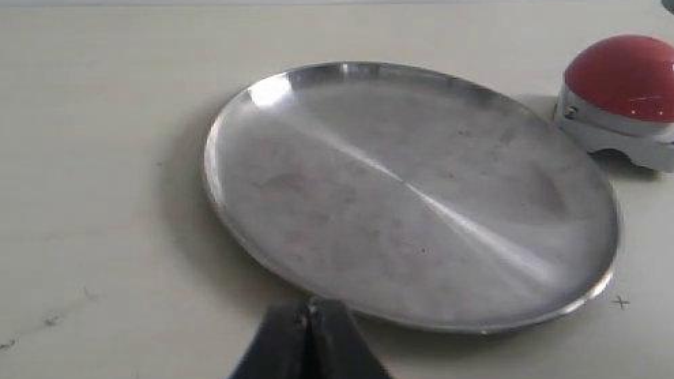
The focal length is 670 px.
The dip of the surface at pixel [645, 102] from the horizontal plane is 61 deg.
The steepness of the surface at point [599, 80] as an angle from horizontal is 62 deg.
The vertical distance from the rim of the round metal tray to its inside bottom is 1.4cm.
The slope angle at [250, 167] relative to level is 6 deg.
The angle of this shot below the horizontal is 38 deg.
